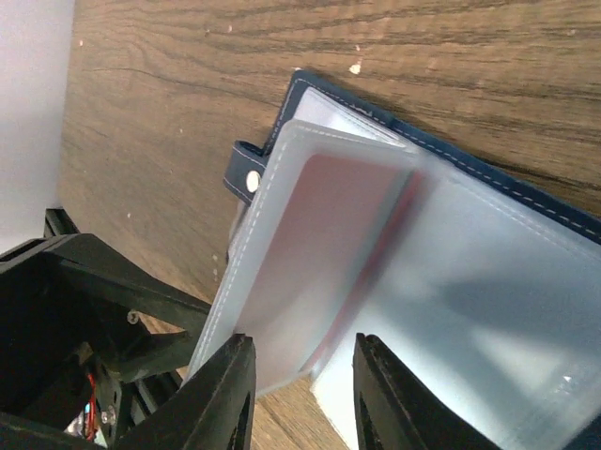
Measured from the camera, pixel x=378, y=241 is 0.127 meters away.
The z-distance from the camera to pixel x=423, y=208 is 0.114 meters.
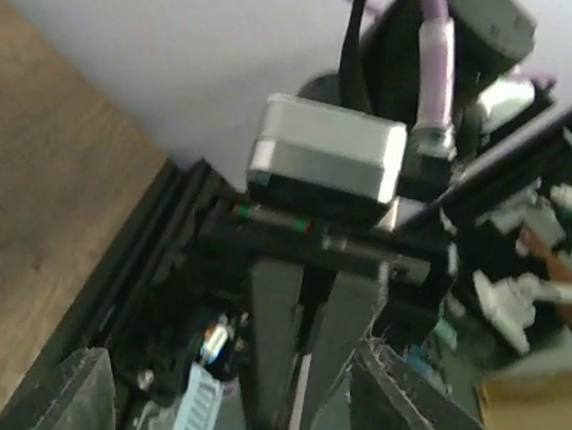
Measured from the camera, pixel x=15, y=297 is 0.448 meters away.
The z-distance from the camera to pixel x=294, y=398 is 0.188 meters.
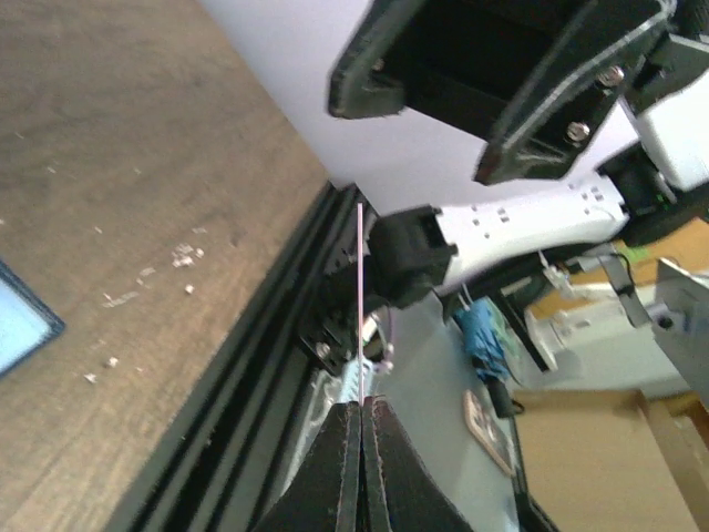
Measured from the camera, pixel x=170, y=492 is 0.259 meters away.
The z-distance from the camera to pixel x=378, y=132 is 0.708 meters.
